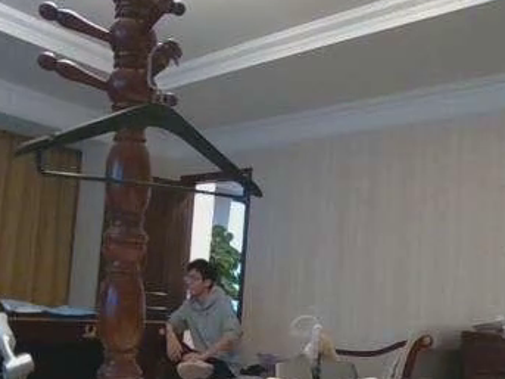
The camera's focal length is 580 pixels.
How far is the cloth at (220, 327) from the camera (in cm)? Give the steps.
Real size ≈ 36.0 cm
Endpoints: (198, 350), (234, 314)
Apparent size = √((234 − 198)² + (350 − 314)²) = 51 px
Distance = focal length × real size ÷ apparent size = 580 × 36.0 ÷ 51 = 409.4 cm
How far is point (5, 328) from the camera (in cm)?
257.6
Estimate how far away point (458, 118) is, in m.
3.889
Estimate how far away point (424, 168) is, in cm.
401.0
